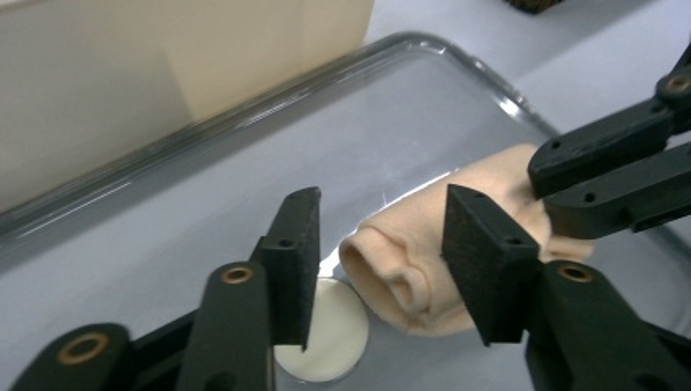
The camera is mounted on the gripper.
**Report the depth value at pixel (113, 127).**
Around 132 millimeters.

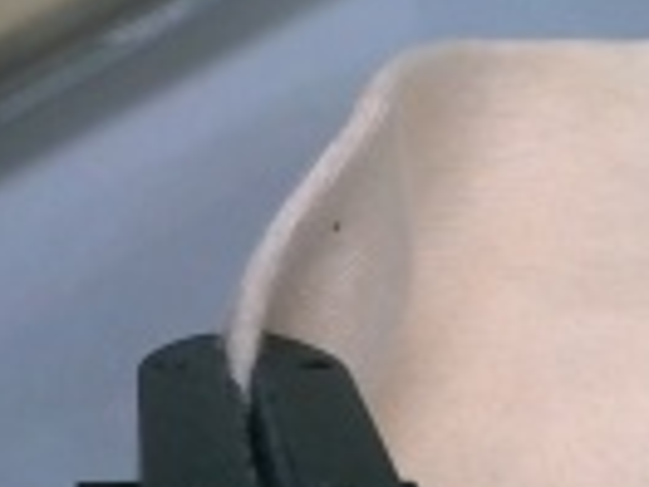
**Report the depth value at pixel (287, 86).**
Around 171 millimeters.

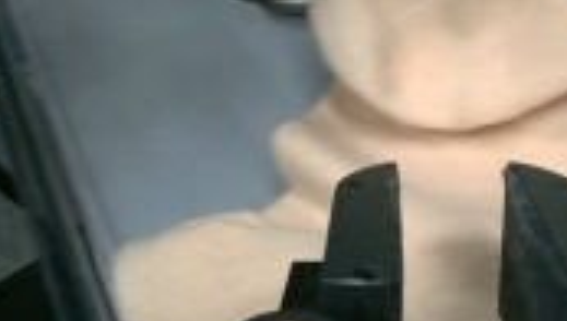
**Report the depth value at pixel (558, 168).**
Around 146 millimeters.

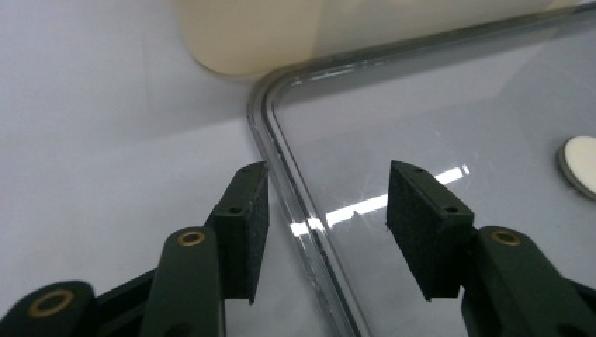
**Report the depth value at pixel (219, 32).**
Around 125 millimeters.

